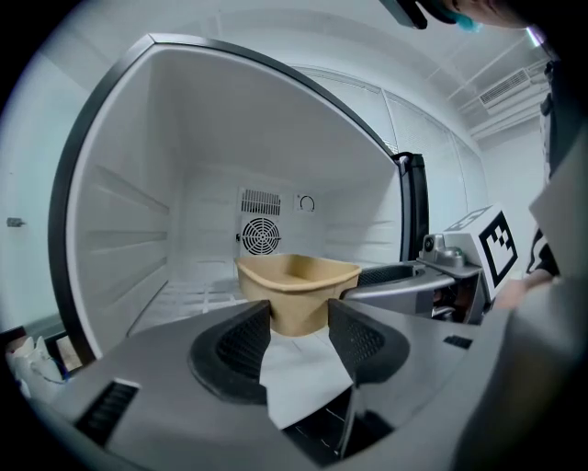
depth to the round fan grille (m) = 0.289
